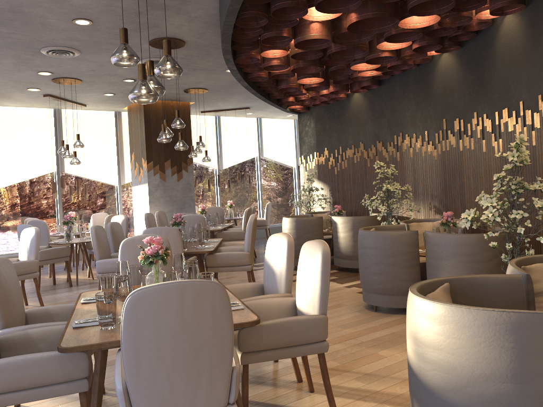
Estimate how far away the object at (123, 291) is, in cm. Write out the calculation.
Edge pixels: (117, 273), (118, 304)
True size ≈ 16.2 cm
Size in pixels = √((118 - 117)² + (304 - 273)²) = 31 px
Focal length ≈ 470 px
Depth = focal length × true size / size in pixels = 470 × 16.2 / 31 = 245.6 cm
